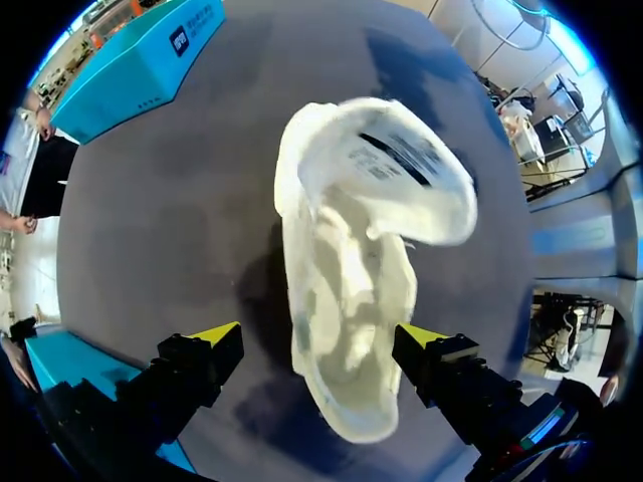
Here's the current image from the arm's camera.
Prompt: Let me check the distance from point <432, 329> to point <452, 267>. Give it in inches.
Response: 3.2 inches

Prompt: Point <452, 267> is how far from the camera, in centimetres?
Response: 22.8 centimetres

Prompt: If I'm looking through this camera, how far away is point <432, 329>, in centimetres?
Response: 21.8 centimetres

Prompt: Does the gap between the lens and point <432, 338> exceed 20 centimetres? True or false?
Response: False

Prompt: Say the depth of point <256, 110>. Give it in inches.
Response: 9.0 inches

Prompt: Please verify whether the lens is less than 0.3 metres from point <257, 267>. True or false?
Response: True

